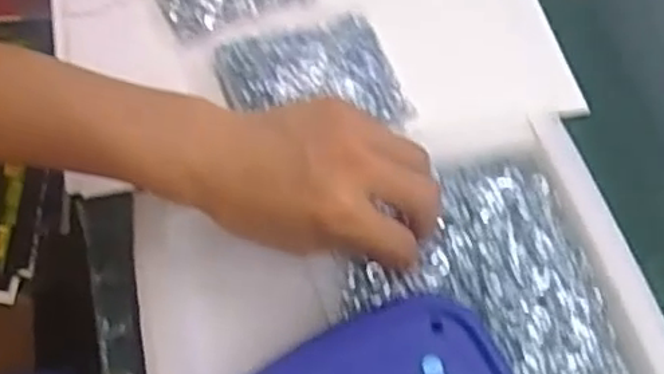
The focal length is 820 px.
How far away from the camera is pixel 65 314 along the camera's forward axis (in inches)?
37.40

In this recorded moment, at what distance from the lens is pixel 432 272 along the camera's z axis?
1.747 feet

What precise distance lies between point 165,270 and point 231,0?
0.23 meters

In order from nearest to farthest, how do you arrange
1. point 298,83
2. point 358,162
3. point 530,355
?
point 358,162 → point 530,355 → point 298,83

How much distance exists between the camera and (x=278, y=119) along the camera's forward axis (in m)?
0.49

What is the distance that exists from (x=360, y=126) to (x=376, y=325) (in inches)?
4.47

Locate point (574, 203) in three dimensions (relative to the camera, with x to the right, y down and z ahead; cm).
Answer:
(15.2, 0.9, 54.2)

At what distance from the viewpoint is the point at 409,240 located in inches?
18.57

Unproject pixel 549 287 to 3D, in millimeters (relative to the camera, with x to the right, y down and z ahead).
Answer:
(130, 60, 520)

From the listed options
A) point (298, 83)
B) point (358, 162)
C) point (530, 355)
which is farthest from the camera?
point (298, 83)

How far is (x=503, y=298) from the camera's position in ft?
1.70

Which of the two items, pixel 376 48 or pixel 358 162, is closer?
pixel 358 162

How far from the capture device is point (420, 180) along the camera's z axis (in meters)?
0.48

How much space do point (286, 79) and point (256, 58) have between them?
3.1cm

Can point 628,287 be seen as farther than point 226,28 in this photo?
No

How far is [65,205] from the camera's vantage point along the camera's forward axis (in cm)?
95.6

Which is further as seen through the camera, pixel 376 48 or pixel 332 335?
pixel 376 48

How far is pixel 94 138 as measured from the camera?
473 mm

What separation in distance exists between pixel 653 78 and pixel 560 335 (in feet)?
0.85

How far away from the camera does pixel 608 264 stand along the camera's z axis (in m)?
0.53

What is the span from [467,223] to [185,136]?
19.1 cm

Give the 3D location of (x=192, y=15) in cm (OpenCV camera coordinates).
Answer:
(-10.8, -13.3, 62.3)

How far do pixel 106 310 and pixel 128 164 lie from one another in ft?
0.37
